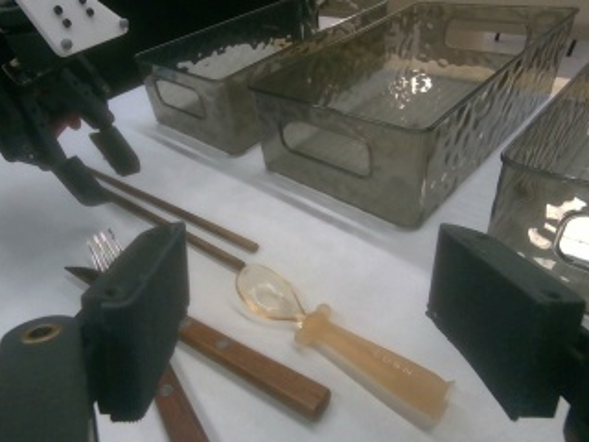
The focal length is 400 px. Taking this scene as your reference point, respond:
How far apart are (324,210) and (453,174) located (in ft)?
0.309

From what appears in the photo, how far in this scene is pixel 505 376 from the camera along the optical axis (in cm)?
7.9

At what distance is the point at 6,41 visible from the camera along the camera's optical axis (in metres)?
0.218

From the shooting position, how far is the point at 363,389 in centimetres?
19.6

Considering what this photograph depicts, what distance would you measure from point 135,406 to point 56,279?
257 mm

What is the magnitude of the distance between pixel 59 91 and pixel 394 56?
34.0 centimetres

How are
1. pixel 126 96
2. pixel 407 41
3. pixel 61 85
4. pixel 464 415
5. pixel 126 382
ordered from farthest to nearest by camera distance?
pixel 126 96 > pixel 407 41 > pixel 61 85 > pixel 464 415 > pixel 126 382

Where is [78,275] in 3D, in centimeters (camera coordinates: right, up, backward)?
(-14.9, -3.7, -26.7)

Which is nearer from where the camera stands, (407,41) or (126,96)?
(407,41)

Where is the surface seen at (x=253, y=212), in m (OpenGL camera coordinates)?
(-0.033, 0.006, -0.313)

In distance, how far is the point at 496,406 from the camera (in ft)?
0.606

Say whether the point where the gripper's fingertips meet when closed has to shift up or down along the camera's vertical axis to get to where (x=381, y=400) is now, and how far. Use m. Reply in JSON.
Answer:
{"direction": "down", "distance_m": 0.079}

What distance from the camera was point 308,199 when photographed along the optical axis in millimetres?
319

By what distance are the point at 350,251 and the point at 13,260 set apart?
258 mm

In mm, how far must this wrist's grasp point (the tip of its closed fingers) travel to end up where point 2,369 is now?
75

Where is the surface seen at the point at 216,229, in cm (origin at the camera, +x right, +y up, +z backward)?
(-5.9, -0.6, -29.7)

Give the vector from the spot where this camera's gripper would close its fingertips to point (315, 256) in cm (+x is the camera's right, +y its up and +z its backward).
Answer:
(1.1, -1.7, -15.7)

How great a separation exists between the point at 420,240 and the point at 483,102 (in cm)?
10.2

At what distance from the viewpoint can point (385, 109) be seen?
0.417 meters

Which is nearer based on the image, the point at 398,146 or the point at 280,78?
the point at 398,146

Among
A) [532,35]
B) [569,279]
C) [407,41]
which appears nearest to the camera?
[569,279]

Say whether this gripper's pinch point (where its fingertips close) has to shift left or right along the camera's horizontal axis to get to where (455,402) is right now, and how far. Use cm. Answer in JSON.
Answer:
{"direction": "right", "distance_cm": 7.1}

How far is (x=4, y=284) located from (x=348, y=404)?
25.7 centimetres

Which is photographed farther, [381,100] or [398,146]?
[381,100]

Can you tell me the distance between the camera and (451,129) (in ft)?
0.824

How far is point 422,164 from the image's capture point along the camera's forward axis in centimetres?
24.3

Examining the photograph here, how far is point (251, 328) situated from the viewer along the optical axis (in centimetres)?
23.0
